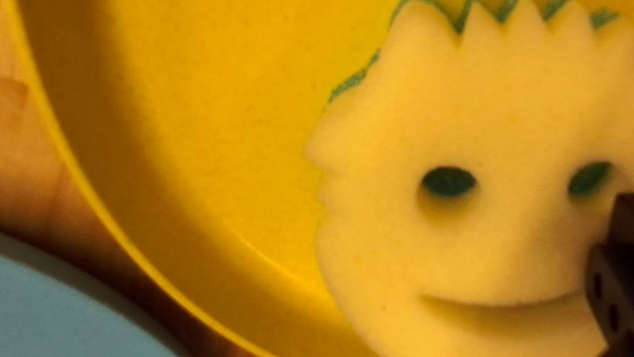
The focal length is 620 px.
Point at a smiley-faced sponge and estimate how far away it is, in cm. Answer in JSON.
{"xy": [455, 249], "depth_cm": 15.1}
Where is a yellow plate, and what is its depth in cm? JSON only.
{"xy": [185, 160], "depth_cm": 17.1}
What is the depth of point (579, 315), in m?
0.165
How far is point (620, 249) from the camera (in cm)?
14.1
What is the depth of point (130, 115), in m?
0.159
